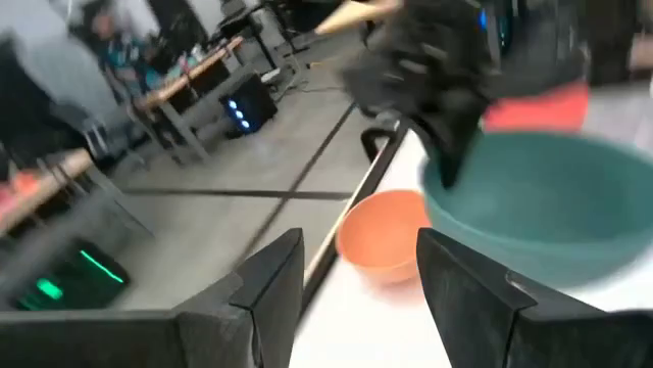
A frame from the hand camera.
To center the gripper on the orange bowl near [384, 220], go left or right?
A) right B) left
A
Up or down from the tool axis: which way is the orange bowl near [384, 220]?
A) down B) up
A
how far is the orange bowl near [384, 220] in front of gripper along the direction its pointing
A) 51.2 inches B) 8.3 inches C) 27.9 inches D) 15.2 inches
D
